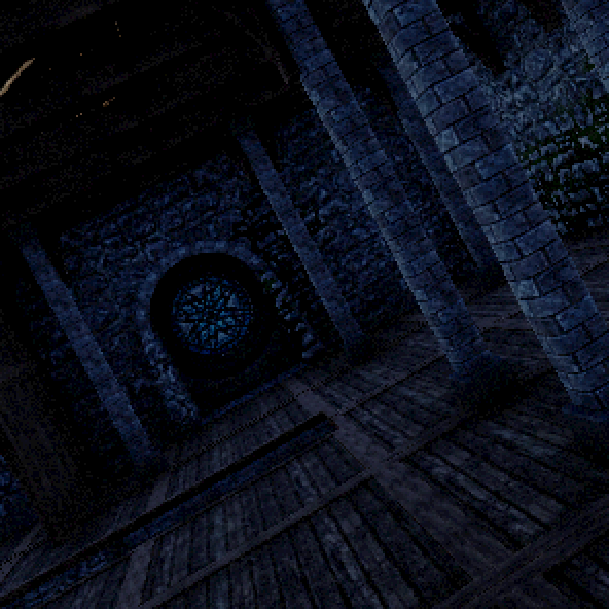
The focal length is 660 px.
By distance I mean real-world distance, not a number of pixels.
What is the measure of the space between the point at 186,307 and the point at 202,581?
34.4 ft

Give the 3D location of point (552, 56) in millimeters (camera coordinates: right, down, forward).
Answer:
(4742, -4764, 12329)

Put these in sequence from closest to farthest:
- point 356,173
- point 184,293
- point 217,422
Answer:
point 356,173
point 217,422
point 184,293

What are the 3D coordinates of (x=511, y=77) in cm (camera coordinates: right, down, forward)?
(444, -491, 1387)

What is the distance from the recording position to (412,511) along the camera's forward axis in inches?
223

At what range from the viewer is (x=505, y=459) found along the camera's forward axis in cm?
576

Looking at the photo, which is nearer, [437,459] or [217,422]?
[437,459]

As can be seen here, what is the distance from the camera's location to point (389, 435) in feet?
26.2

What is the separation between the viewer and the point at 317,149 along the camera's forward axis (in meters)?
16.0

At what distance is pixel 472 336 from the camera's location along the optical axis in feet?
23.5

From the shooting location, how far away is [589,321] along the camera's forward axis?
15.5 feet

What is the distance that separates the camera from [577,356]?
4710mm

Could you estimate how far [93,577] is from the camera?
342 inches

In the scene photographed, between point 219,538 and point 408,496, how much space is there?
2.70m

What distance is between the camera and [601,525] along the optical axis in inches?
163

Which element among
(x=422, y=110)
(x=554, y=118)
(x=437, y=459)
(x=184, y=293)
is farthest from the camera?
(x=184, y=293)

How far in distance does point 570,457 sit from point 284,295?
10.8m

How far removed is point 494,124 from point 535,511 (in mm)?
2756

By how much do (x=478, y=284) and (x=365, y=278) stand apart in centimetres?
284

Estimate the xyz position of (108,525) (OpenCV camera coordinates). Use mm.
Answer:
(-3229, 3604, 11056)

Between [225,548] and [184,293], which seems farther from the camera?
[184,293]

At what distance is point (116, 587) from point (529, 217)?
20.8 feet
